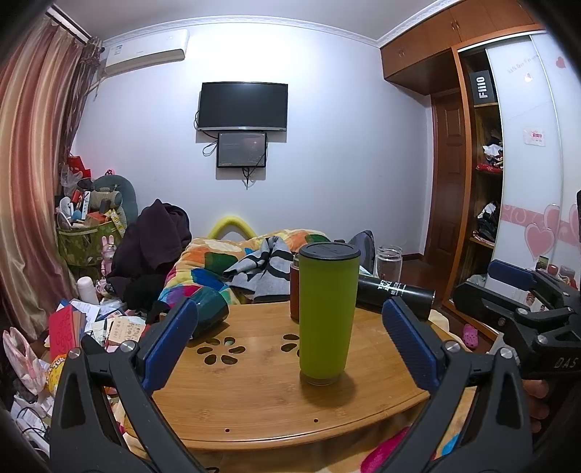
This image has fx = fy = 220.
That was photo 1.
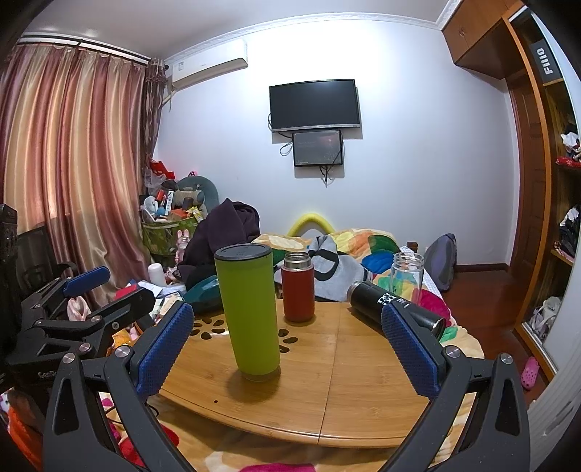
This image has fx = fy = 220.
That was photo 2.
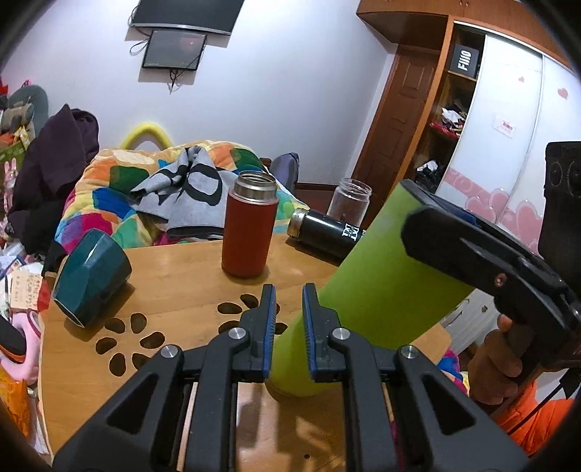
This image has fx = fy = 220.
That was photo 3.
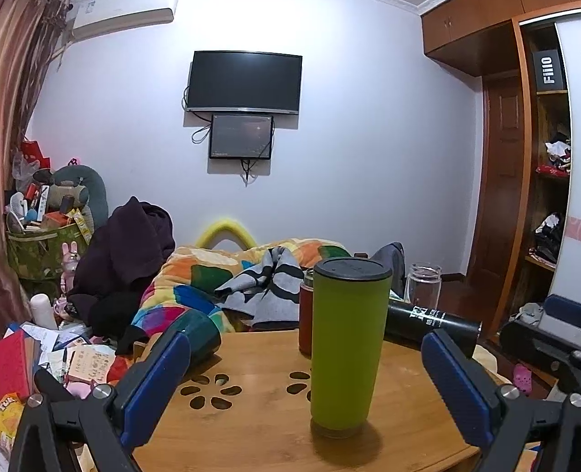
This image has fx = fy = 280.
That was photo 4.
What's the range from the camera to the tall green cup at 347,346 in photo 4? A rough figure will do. The scene depth at the tall green cup at 347,346 in photo 4 is 21 cm.
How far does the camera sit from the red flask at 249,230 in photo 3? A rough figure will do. The range from the camera to the red flask at 249,230 in photo 3 is 25 cm.
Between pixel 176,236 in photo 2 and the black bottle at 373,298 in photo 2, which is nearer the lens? For the black bottle at 373,298 in photo 2 versus pixel 176,236 in photo 2, closer to the camera is the black bottle at 373,298 in photo 2.
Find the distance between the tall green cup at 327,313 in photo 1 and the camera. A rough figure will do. Along the camera's viewing axis, the tall green cup at 327,313 in photo 1 is 21 cm out.
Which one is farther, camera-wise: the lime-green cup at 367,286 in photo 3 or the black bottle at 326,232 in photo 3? Of the pair the lime-green cup at 367,286 in photo 3 and the black bottle at 326,232 in photo 3, the one farther out is the black bottle.
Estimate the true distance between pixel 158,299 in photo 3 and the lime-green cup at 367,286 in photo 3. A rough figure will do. The straight-line distance between pixel 158,299 in photo 3 and the lime-green cup at 367,286 in photo 3 is 23 cm.
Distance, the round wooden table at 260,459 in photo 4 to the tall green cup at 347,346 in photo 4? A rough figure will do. Taking depth into account, the round wooden table at 260,459 in photo 4 and the tall green cup at 347,346 in photo 4 are 14 cm apart.
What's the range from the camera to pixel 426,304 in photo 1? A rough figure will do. The camera's distance to pixel 426,304 in photo 1 comes out to 36 cm.
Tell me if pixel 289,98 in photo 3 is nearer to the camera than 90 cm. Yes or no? No
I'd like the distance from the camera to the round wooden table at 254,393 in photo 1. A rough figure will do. The scene depth at the round wooden table at 254,393 in photo 1 is 23 cm.
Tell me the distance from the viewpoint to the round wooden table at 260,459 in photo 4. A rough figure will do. By my estimate, the round wooden table at 260,459 in photo 4 is 20 cm from the camera.
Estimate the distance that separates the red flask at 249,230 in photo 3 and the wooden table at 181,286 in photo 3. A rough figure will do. The estimated distance from the wooden table at 181,286 in photo 3 to the red flask at 249,230 in photo 3 is 11 cm.
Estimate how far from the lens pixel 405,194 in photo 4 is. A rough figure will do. Along the camera's viewing axis, pixel 405,194 in photo 4 is 210 cm out.
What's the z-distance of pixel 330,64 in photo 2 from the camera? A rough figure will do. The range from the camera to pixel 330,64 in photo 2 is 149 cm.
